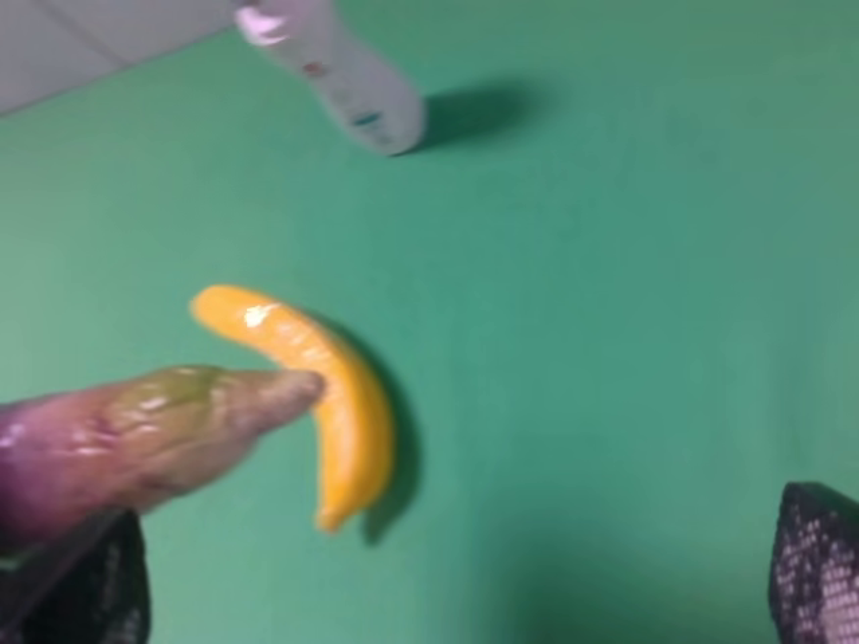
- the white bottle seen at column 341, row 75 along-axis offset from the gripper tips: 36.3 cm.
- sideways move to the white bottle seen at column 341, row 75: 4.9 cm left.
